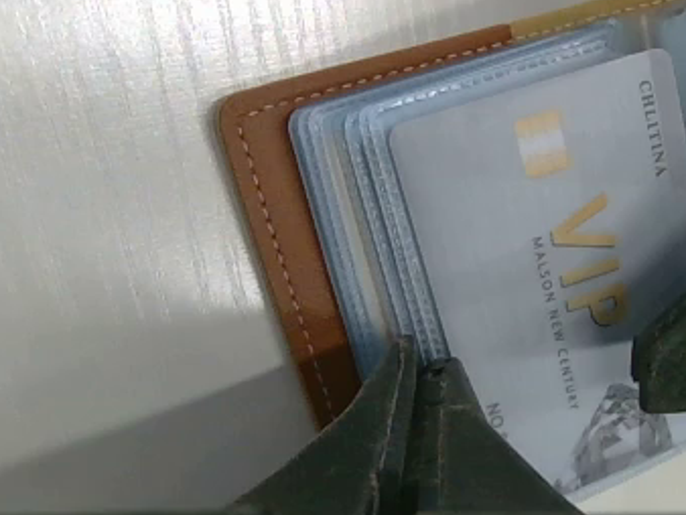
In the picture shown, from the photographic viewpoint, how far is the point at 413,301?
141mm

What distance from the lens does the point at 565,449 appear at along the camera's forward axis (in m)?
0.153

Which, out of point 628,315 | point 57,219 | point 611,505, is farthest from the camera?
point 611,505

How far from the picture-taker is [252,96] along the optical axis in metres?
0.138

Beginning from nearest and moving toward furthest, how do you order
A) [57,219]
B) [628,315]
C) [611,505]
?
[57,219] → [628,315] → [611,505]

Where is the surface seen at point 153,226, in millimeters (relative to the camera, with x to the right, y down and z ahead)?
(-30, -5, 134)

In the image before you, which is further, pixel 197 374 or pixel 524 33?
pixel 524 33

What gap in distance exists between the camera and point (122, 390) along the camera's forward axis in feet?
0.438

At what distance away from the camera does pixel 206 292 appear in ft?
0.455

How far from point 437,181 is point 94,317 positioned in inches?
2.32

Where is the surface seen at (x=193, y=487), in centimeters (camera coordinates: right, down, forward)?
(-2.5, 4.0, 14.1)

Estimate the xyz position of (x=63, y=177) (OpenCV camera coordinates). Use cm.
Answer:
(-4.1, -1.2, 12.6)

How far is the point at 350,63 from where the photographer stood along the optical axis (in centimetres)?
14.7

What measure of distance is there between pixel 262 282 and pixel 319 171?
2.2 cm

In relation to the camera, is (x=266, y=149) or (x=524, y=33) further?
(x=524, y=33)

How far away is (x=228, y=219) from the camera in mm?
140

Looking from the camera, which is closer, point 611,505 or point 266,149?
point 266,149

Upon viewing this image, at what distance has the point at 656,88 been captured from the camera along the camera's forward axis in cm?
13.7

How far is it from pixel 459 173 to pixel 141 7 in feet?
0.186

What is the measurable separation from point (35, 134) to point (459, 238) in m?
0.068

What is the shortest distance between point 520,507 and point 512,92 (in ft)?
0.260

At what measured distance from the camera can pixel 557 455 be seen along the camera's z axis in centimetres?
15.3

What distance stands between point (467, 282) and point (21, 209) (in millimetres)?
71
